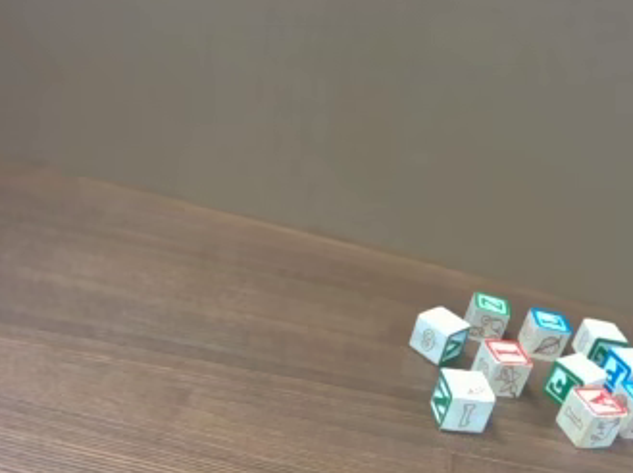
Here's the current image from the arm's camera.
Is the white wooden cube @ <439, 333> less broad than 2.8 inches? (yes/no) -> yes
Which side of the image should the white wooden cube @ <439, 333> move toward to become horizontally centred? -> left
